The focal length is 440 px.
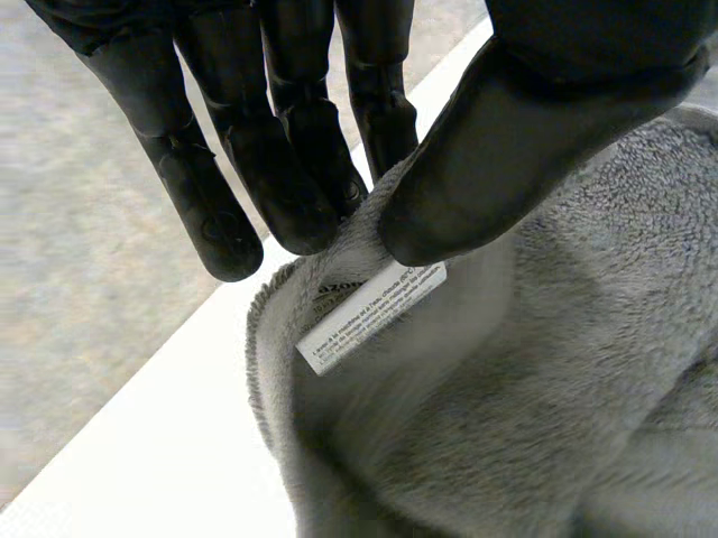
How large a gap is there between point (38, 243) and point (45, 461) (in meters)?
0.296

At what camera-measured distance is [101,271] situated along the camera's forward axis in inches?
23.50

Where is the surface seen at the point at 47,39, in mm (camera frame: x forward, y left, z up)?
(533, 381, 285)

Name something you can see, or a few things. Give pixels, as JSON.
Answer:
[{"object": "white label", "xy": [370, 316]}]

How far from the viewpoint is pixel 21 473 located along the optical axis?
1.906 feet

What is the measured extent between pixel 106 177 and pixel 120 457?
355 millimetres

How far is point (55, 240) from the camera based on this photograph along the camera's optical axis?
56.5cm

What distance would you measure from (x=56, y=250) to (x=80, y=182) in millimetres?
94

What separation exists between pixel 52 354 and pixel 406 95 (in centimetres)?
70.0

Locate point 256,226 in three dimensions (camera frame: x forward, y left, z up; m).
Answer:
(0.699, 0.165, 0.073)

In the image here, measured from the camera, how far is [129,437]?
0.507 metres

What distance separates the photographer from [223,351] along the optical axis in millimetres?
527

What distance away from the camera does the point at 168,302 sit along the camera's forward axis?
0.646 meters

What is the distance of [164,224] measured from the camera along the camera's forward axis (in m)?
0.629

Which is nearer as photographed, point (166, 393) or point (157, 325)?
point (166, 393)

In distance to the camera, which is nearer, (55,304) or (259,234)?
(55,304)

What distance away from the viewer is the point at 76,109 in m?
0.557
